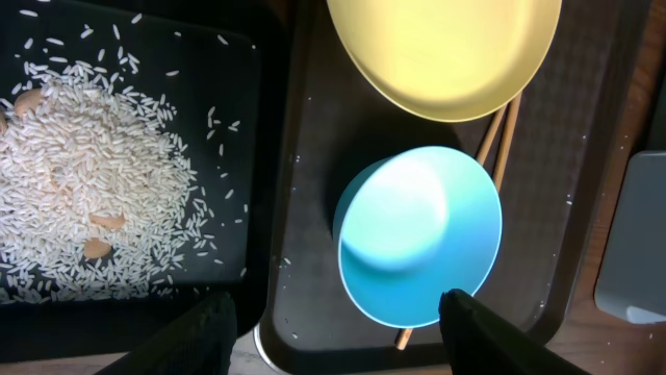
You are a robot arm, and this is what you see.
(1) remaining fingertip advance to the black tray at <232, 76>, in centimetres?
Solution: Roughly 14.2 cm ahead of the tips.
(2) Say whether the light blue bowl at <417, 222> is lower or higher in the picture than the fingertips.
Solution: The light blue bowl at <417, 222> is higher in the picture.
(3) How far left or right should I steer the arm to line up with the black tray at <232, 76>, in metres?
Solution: My estimate is 0.062 m left.
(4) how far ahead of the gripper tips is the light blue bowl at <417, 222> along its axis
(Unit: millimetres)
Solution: I'd say 153 mm.
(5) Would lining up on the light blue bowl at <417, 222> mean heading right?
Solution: Yes.
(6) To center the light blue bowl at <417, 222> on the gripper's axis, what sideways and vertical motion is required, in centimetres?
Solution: You'd move 6.4 cm right and 6.7 cm down.
